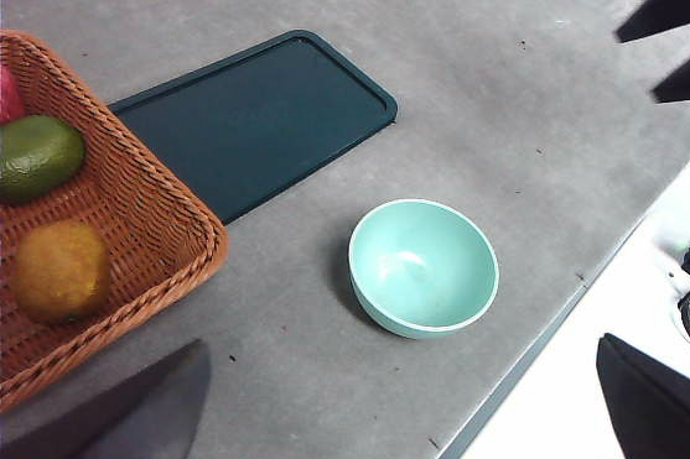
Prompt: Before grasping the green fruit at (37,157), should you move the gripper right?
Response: No

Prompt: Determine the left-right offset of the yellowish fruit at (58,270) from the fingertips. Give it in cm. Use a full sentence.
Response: The lateral offset of the yellowish fruit at (58,270) from the gripper fingertips is 22.3 cm to the left.

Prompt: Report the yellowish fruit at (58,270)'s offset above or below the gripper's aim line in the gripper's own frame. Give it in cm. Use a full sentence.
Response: The up/down move of the end effector in its own frame that lines it up with the yellowish fruit at (58,270) is 8.7 cm down.

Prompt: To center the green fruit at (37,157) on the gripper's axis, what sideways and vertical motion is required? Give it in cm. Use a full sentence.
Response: The sideways and vertical offset from the gripper's axis to the green fruit at (37,157) is 26.6 cm to the left and 3.1 cm down.

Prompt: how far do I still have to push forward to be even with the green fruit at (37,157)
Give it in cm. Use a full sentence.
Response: Only counting the approach direction, the green fruit at (37,157) is forward of the fingertip plane by 29.2 cm.

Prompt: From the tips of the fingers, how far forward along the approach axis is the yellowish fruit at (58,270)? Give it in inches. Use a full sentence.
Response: Depth-wise, along the approach, the yellowish fruit at (58,270) lies in front of the fingers by 8.7 in.

